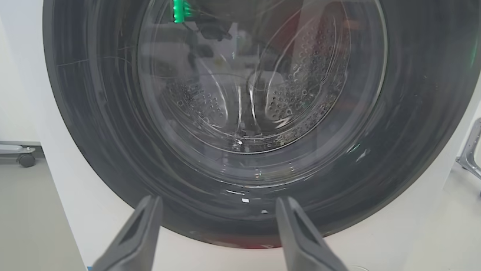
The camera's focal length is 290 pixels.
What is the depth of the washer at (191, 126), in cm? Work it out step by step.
Real size ≈ 56.0 cm
Endpoints: (39, 126), (468, 126)
Apparent size = 468 − 39 = 429 px
Depth = focal length × real size / apparent size = 290 × 56.0 / 429 = 37.9 cm
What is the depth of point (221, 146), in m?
0.432
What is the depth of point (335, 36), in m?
0.346
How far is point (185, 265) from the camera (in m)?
0.497
